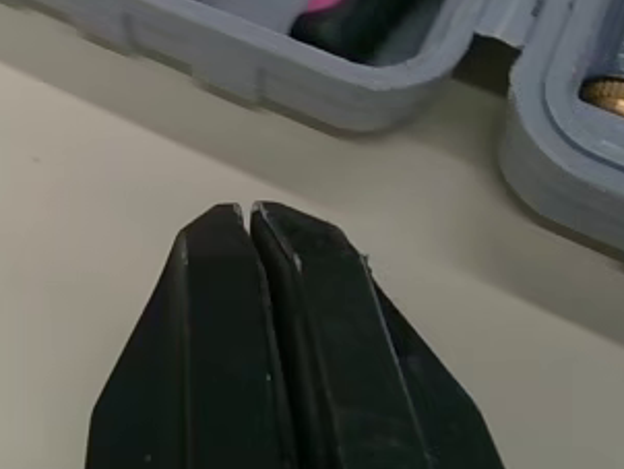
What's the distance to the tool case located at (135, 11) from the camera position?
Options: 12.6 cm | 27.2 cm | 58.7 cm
12.6 cm

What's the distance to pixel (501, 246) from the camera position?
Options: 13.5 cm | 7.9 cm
13.5 cm

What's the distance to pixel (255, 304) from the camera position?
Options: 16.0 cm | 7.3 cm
7.3 cm

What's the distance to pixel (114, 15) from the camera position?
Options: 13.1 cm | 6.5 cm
13.1 cm

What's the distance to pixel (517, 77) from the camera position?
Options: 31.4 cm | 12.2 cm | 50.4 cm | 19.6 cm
12.2 cm

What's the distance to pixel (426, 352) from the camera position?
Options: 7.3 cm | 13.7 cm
7.3 cm

